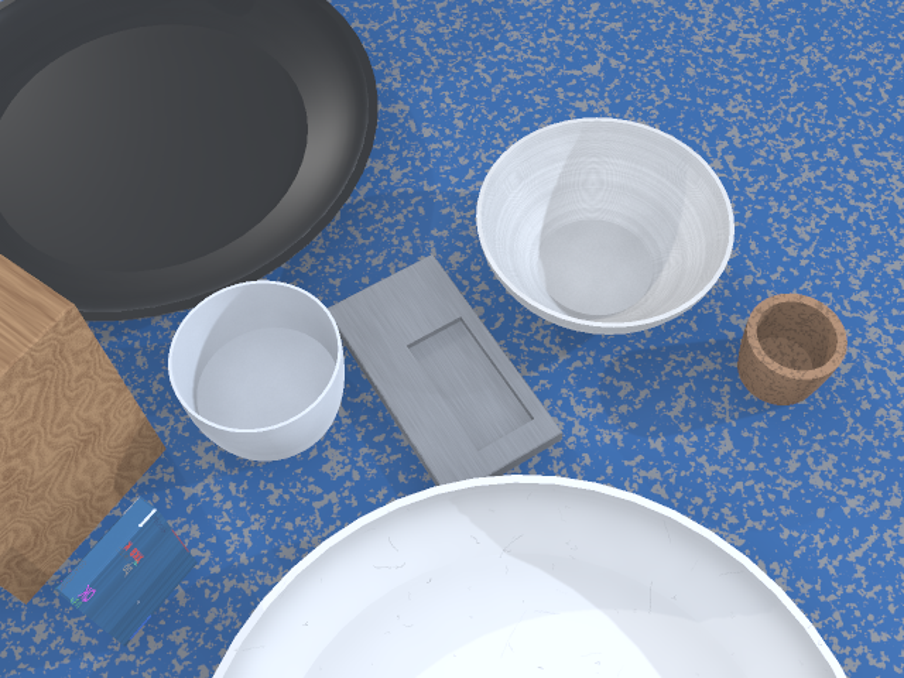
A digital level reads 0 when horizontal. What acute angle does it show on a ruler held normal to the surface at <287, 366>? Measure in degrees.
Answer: 90 degrees.
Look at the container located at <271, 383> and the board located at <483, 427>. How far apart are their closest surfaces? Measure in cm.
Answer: 0.7 cm.
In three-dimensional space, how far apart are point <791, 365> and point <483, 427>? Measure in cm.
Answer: 13.4 cm.
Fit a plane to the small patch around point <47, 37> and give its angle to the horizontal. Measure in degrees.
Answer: 21 degrees.
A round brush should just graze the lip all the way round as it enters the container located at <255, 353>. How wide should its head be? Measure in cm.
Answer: 6.5 cm.
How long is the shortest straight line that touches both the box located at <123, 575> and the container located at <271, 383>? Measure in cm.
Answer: 3.9 cm.
